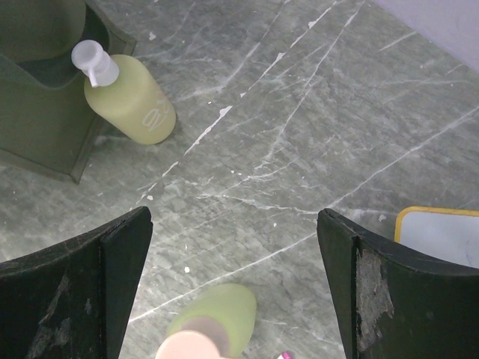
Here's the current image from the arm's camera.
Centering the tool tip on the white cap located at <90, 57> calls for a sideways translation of 14.2 cm to the left.
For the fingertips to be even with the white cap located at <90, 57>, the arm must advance 17.7 cm.
